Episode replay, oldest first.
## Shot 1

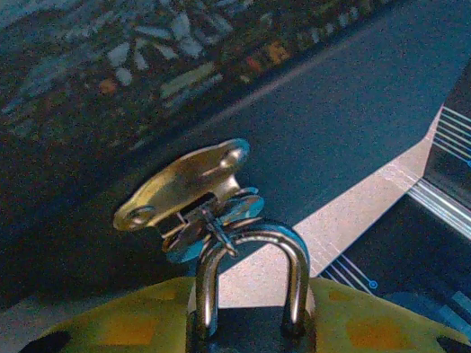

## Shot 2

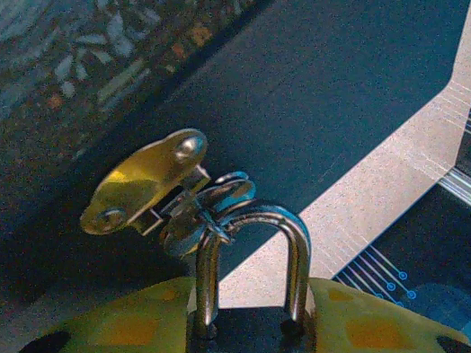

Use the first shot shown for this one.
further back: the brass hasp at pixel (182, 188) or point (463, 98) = Point (463, 98).
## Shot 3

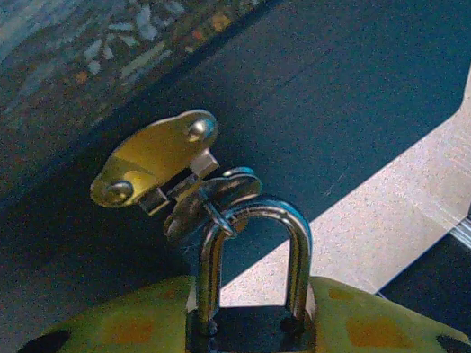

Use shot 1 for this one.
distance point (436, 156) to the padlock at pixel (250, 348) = 80.9 centimeters.
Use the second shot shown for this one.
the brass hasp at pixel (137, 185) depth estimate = 6.5 centimeters.
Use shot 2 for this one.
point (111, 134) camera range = 6.1 centimeters.
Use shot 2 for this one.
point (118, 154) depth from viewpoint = 6.3 centimeters.
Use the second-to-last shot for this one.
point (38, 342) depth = 6.3 centimeters.
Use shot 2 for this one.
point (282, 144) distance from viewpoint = 8.1 centimeters.
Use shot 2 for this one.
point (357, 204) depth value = 61.0 centimeters.
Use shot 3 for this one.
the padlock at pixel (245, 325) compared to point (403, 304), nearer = The padlock at pixel (245, 325).
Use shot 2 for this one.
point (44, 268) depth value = 6.8 centimeters.
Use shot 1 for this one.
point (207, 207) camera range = 7.1 centimeters.
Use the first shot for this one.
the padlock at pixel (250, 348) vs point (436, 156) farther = Point (436, 156).
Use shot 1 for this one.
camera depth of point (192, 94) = 6.0 centimeters.
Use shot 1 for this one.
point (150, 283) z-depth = 8.5 centimeters.
